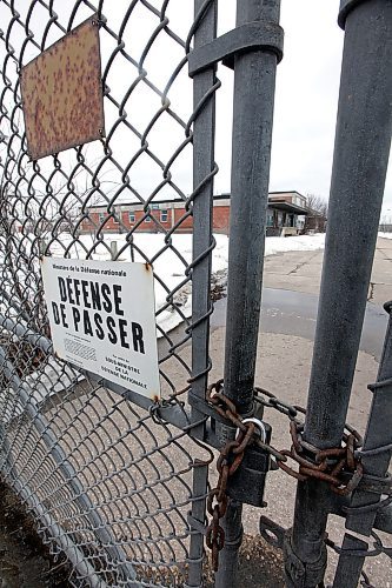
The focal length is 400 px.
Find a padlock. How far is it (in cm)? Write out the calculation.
Pixel: (252, 470)
Opposite edges: (244, 502), (263, 422)
Size in the image = √((263 − 244)² + (502 − 422)²) = 82 px
Physical size ≈ 10.9 cm
Depth = focal length × physical size ÷ size in the image = 400 × 10.9 ÷ 82 = 53.2 cm
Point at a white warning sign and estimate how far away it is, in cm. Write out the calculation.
Pixel: (105, 319)
Opposite edges: (62, 259), (158, 398)
Size in the image = √((158 − 62)² + (398 − 259)²) = 169 px
Physical size ≈ 27.4 cm
Depth = focal length × physical size ÷ size in the image = 400 × 27.4 ÷ 169 = 64.9 cm
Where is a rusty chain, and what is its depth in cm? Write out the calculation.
Pixel: (225, 467)
Opposite edges: (216, 570), (220, 380)
Size in the image = √((220 − 216)² + (570 − 380)²) = 190 px
Physical size ≈ 24.9 cm
Depth = focal length × physical size ÷ size in the image = 400 × 24.9 ÷ 190 = 52.4 cm
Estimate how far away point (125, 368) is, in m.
0.66
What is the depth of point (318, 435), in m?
0.50
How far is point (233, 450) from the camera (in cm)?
51.2
